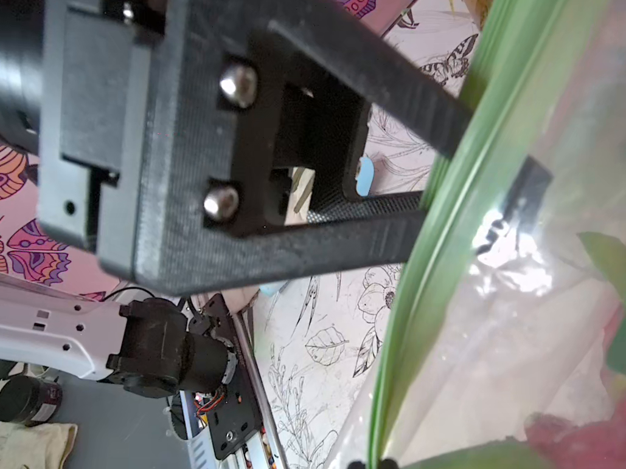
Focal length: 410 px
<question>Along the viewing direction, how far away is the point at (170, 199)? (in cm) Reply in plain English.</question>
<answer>The point at (170, 199) has a depth from the camera of 8.2 centimetres.</answer>
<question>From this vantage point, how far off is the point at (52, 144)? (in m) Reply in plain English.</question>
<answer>In camera coordinates, the point at (52, 144) has a depth of 0.093 metres.</answer>
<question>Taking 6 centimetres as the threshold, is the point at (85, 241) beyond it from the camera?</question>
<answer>yes</answer>
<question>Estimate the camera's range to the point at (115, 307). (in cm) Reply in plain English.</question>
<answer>The camera is separated from the point at (115, 307) by 44.7 centimetres.</answer>
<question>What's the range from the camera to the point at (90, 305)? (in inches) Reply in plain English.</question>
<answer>From the viewpoint of this photo, the point at (90, 305) is 17.1 inches away.</answer>
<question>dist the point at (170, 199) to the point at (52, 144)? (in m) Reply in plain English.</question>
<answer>Straight-line distance, the point at (170, 199) to the point at (52, 144): 0.030 metres.</answer>
